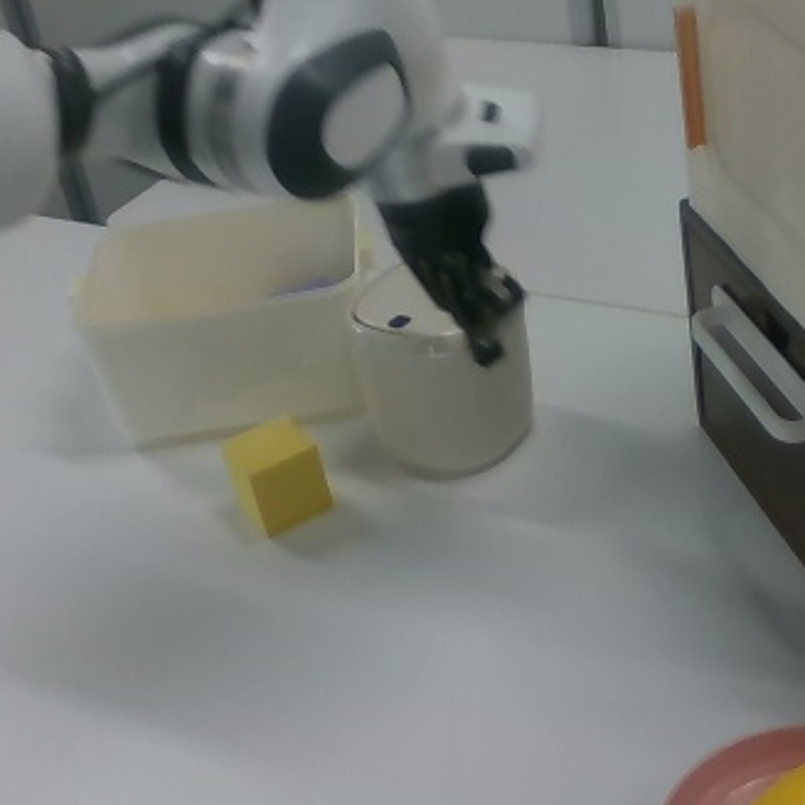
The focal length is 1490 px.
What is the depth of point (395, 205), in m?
0.986
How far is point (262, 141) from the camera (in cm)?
83.3
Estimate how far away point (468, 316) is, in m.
1.064
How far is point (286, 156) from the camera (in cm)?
83.6
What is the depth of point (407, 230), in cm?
99.0
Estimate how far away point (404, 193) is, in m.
0.959
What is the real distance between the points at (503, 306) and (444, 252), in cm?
5.5
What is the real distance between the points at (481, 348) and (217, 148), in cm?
30.2
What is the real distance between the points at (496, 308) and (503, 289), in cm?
1.6
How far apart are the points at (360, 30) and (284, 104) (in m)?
0.071
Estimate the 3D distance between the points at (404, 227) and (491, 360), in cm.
15.0
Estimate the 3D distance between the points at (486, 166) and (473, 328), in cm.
15.8
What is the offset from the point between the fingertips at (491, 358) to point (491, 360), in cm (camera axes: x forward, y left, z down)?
-1.7, -0.1, 0.2
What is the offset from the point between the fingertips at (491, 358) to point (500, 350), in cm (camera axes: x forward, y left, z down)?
-1.5, -0.8, -0.5
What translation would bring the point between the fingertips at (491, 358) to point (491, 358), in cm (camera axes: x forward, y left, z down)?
-1.9, -0.1, 0.0
